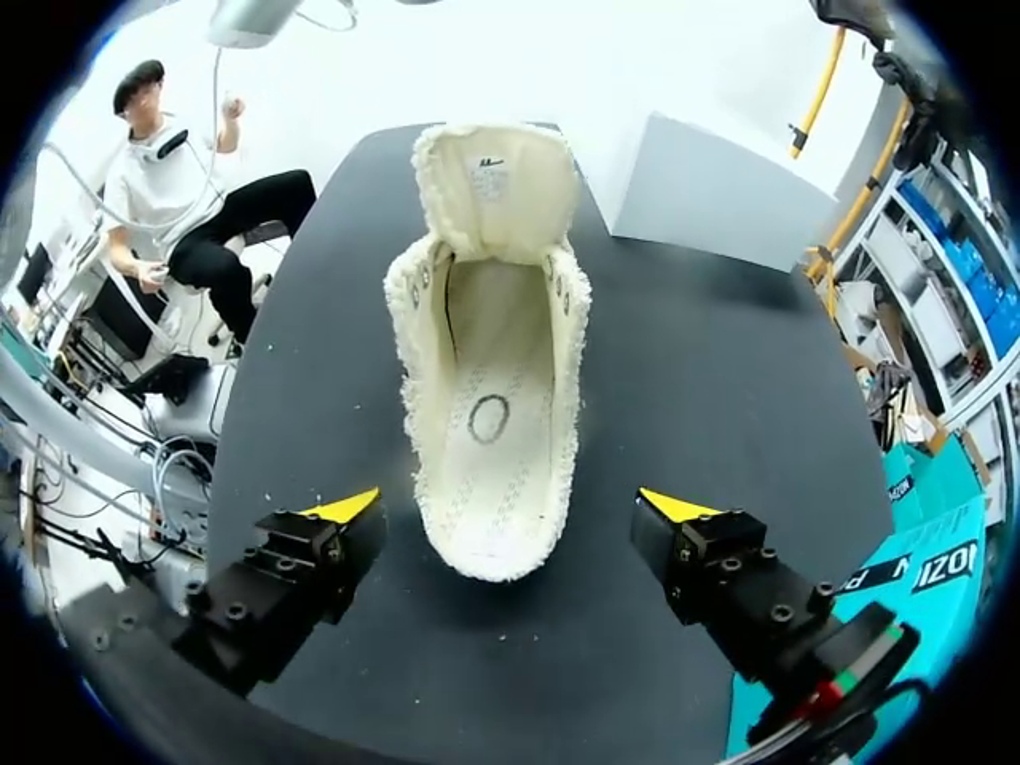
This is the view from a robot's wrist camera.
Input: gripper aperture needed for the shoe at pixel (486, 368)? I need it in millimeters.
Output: 74 mm.
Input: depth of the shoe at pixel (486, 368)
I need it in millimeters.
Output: 214 mm.
